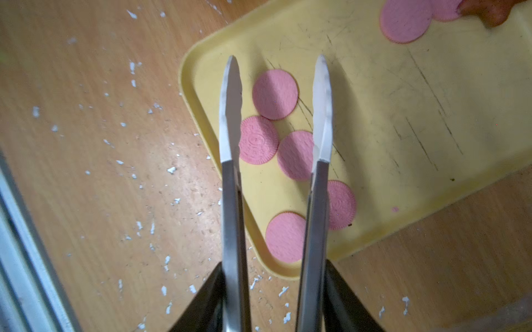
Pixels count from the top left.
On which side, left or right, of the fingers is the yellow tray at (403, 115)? right
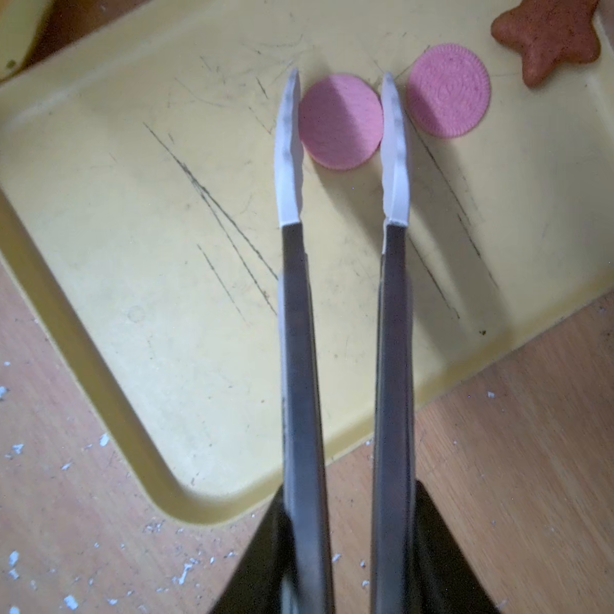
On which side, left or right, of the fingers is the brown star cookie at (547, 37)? right
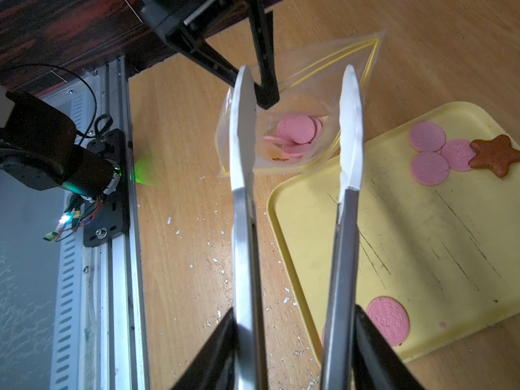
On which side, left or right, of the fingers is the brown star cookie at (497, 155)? right
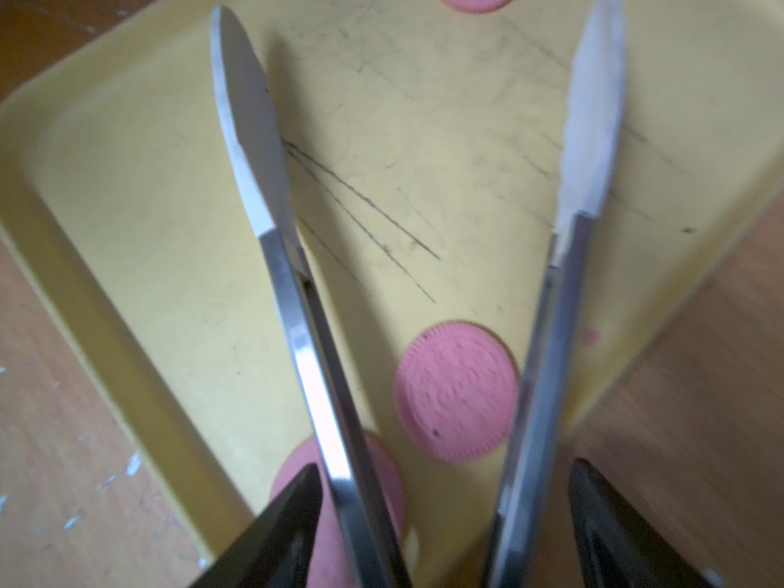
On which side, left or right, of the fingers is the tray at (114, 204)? left
